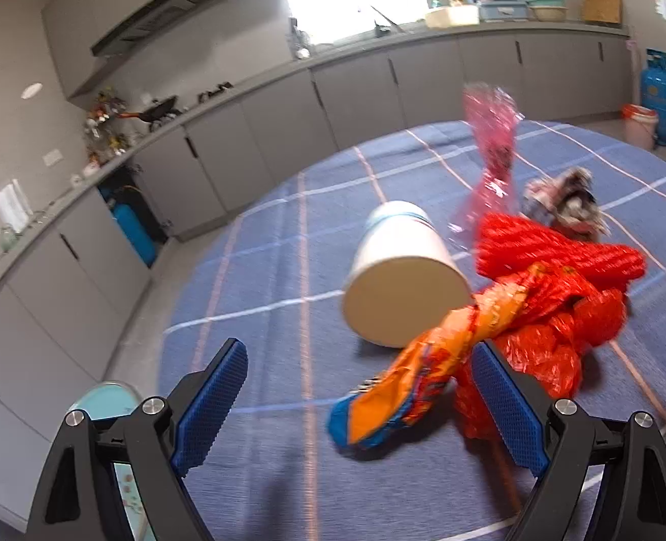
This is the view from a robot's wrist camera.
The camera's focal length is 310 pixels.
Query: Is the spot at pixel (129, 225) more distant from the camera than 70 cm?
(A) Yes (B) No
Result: A
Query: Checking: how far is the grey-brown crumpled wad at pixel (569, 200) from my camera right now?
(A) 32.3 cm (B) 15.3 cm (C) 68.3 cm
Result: B
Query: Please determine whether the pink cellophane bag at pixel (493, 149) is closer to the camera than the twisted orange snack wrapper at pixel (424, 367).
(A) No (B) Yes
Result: A
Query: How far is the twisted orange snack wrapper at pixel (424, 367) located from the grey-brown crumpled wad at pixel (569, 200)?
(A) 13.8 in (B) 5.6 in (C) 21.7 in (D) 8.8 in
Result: B
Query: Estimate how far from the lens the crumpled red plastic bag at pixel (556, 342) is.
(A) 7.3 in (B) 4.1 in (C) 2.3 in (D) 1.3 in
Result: B
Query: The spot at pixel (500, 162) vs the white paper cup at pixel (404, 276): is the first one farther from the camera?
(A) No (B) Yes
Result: B
